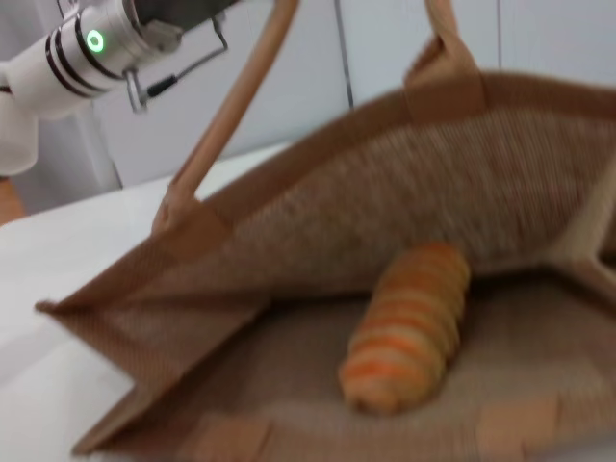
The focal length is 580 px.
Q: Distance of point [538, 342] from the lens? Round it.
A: 40 cm
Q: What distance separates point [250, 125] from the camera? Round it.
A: 90 cm
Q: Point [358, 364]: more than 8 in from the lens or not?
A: Yes
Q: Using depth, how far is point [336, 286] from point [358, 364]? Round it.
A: 10 cm
